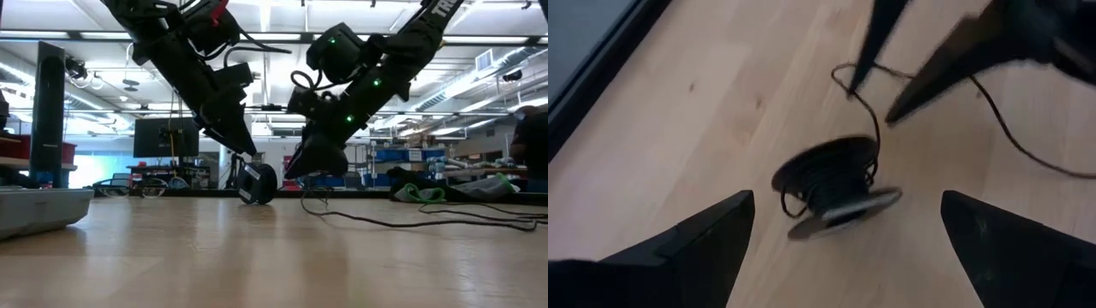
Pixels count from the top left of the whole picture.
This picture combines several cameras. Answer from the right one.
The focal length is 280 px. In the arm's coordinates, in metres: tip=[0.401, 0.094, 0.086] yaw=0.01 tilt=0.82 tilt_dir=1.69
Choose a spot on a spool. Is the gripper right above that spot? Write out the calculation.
Spool: pixel (835, 181)
Spot straight below the gripper: (855, 242)
Offset right in the picture ~ -0.009 m
Offset up in the picture ~ 0.025 m
Picture right, in the arm's axes = (cos(yaw), sin(yaw)) = (cos(0.01), sin(0.01)) = (1.000, 0.010)
Picture up, in the arm's axes = (-sin(yaw), cos(yaw)) = (-0.010, 1.000)
Move = offset right * picture right + offset up * picture up = -0.009 * (1.000, 0.010) + 0.025 * (-0.010, 1.000) = (-0.009, 0.025) m
New position = tip + move = (0.401, 0.094) + (-0.009, 0.025) = (0.392, 0.119) m
Distance to move = sqrt((-0.009)**2 + 0.025**2) = 0.027 m
Lined up (within 0.02 m)? 0.027 >= 0.02, so no
